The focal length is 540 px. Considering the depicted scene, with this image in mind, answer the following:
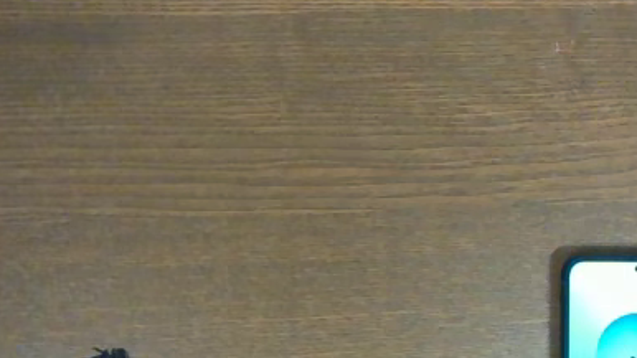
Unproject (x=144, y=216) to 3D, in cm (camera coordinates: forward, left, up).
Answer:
(28.6, 8.7, -2.0)

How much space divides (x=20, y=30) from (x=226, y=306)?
17.8 centimetres

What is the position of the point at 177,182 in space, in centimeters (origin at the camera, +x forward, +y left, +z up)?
(28.6, 7.1, -0.2)

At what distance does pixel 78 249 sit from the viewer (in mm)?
286

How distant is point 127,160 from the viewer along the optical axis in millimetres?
289

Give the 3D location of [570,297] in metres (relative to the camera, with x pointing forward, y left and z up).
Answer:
(0.260, -0.129, -0.061)

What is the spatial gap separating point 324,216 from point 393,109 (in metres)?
0.067

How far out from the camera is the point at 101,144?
0.290m

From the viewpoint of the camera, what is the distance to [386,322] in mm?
273

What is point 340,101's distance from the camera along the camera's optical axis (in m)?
0.284

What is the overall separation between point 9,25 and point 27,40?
1.2 cm

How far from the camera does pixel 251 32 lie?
290 mm

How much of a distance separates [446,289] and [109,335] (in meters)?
0.172

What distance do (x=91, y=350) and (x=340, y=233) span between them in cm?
13.8

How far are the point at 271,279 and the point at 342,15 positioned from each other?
0.471 feet

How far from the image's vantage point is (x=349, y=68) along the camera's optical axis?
28.5 centimetres

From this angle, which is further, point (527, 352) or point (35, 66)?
point (35, 66)

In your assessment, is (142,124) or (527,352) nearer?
(527,352)

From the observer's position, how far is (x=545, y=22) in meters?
0.280

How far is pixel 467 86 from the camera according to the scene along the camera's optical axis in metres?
0.280
